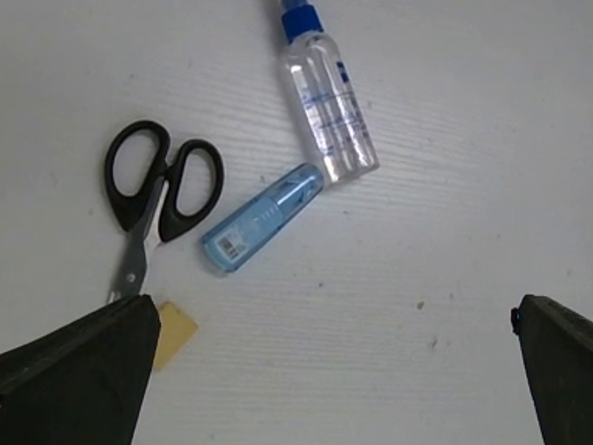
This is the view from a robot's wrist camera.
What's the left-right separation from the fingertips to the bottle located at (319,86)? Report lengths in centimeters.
1.8 cm left.
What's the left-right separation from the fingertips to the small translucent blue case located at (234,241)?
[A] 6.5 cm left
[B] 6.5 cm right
[A]
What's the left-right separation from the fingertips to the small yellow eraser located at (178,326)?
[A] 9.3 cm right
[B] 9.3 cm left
[B]
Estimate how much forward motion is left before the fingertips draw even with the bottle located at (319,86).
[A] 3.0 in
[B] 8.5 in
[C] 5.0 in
[B]
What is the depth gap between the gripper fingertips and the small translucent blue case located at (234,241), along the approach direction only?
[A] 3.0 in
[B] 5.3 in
[B]
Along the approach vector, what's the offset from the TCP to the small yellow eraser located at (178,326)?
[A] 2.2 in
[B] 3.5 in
[B]
